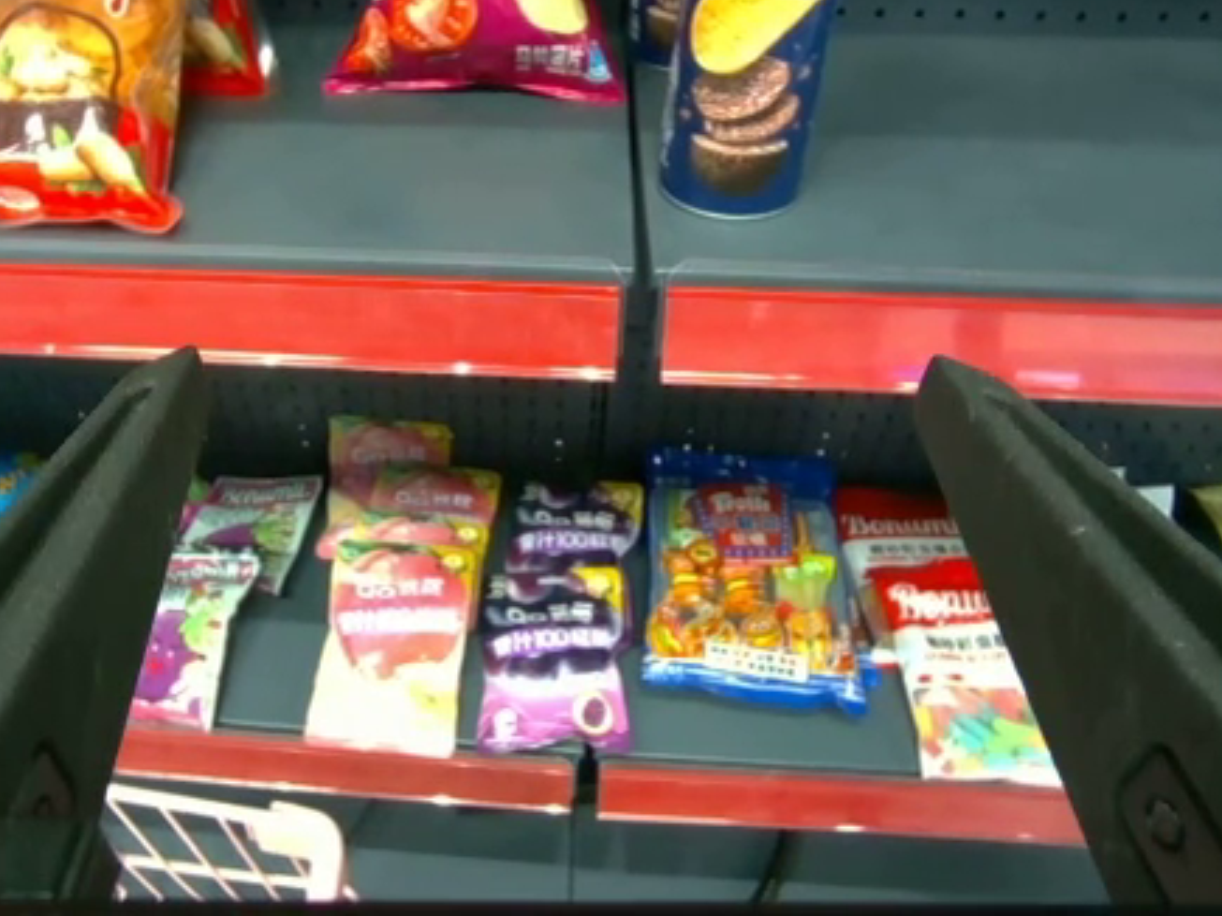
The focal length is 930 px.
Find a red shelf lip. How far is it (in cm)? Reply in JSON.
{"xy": [316, 321], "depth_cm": 39.9}
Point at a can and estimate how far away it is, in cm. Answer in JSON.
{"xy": [728, 169], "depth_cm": 40.9}
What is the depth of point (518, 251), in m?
0.396
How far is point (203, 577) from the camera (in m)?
0.742
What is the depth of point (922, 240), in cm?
40.3
